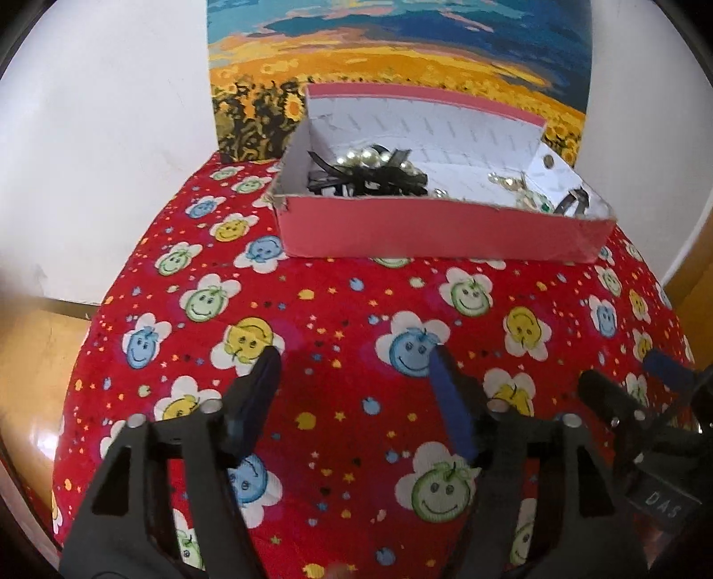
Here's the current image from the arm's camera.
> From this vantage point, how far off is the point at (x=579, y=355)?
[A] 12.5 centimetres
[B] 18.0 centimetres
A
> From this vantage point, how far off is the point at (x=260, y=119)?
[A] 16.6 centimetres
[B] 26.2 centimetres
B
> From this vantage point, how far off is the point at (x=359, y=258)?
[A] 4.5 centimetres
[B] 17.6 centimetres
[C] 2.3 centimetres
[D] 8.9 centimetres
B
